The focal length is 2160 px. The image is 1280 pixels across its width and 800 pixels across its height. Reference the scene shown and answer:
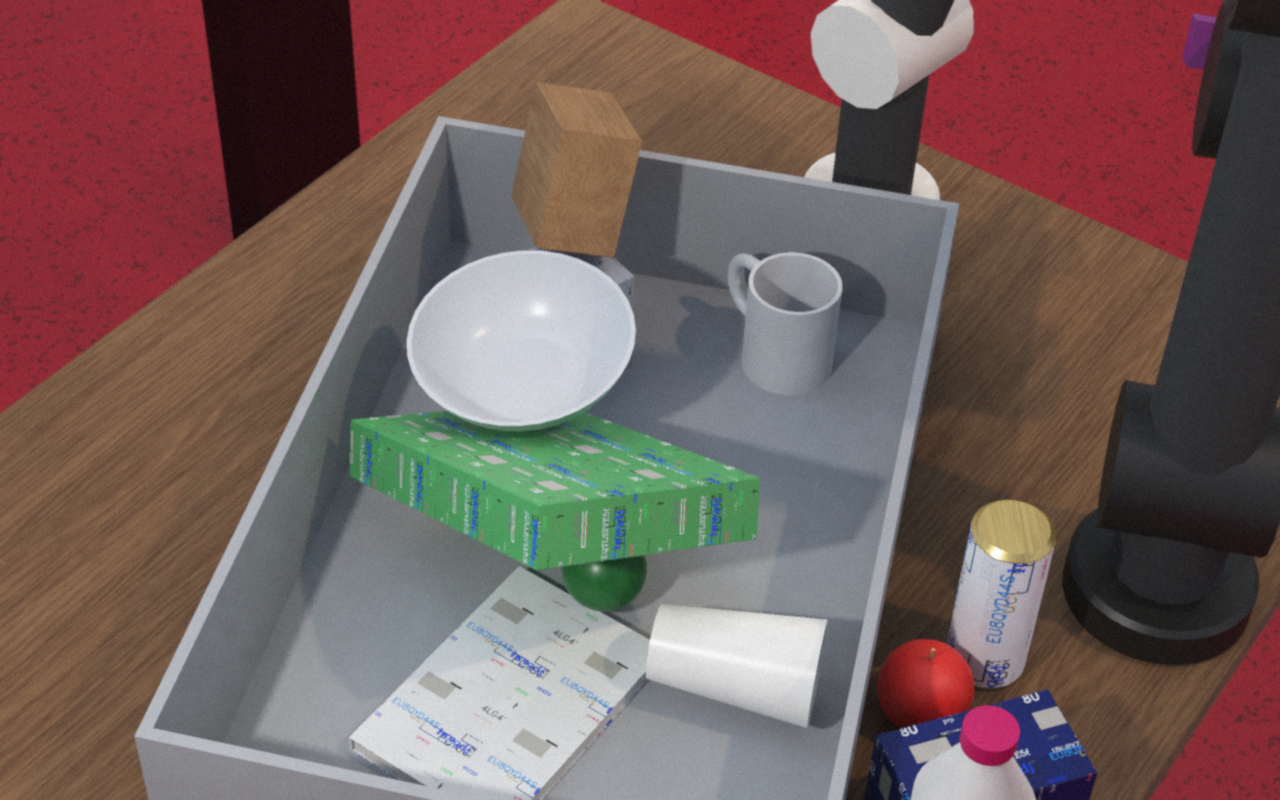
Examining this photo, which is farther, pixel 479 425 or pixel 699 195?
pixel 699 195

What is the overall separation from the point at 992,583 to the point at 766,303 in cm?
31.0

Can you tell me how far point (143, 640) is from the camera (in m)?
1.44

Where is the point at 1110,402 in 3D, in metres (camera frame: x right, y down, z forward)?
(0.353, 0.002, 1.624)

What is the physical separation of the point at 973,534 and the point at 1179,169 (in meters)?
1.82

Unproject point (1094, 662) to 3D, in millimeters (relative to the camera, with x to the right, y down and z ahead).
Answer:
(304, 176, 1447)

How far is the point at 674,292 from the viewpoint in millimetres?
1692

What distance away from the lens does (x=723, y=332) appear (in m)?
1.66

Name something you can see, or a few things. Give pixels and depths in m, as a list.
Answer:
- box (556, 487): 1.309 m
- bowl (521, 340): 1.517 m

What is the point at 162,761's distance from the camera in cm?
124.6

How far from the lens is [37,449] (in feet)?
5.11

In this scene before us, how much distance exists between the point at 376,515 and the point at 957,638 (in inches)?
16.25

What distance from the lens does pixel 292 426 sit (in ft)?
4.64

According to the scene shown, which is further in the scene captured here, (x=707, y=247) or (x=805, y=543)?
(x=707, y=247)

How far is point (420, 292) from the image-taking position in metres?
1.66

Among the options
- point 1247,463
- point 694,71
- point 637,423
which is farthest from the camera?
point 694,71

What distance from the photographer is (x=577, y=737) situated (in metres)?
1.37

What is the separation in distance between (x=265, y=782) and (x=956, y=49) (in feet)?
2.55
